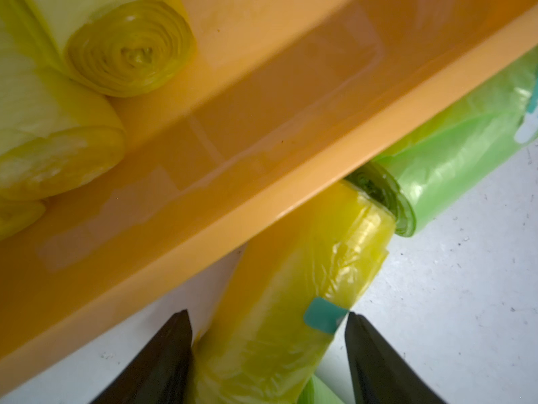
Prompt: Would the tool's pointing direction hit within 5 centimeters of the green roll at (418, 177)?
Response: no

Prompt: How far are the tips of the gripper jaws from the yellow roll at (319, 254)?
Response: The yellow roll at (319, 254) is 3.7 centimeters away.

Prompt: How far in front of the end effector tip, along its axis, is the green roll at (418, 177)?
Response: 0.9 centimeters.

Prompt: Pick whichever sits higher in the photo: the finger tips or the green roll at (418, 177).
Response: In the photo, the green roll at (418, 177) appears higher than the finger tips.

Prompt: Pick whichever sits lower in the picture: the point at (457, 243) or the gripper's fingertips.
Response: The gripper's fingertips are lower in the picture.

